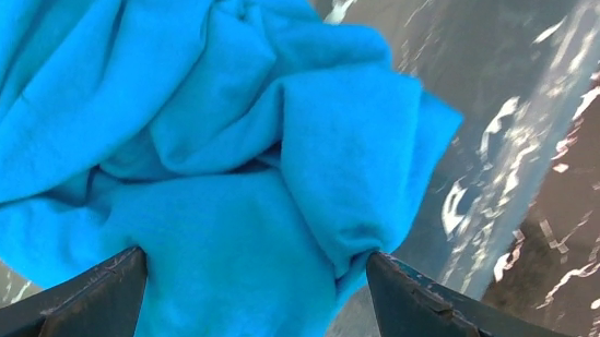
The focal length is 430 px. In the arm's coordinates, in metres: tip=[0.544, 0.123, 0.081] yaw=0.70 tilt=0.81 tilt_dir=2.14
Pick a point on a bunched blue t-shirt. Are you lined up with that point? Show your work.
Bunched blue t-shirt: at (185, 105)
Going straight down, the gripper lands at: (257, 261)
Error right in the image ≈ -0.025 m
Error up in the image ≈ 0.057 m
Image right, in the arm's axes = (cos(yaw), sin(yaw)) = (cos(0.70), sin(0.70)) = (0.765, 0.644)
Image up, in the arm's axes = (-sin(yaw), cos(yaw)) = (-0.644, 0.765)
Move = error right × image right + error up × image up = -0.025 × (0.765, 0.644) + 0.057 × (-0.644, 0.765) = (-0.056, 0.028) m
Goal = tip + move = (0.544, 0.123) + (-0.056, 0.028) = (0.488, 0.151) m
Length of the move = √((-0.056)² + 0.028²) = 0.063 m
Lined up (within 0.02 m)? 0.063 ≥ 0.02, so no
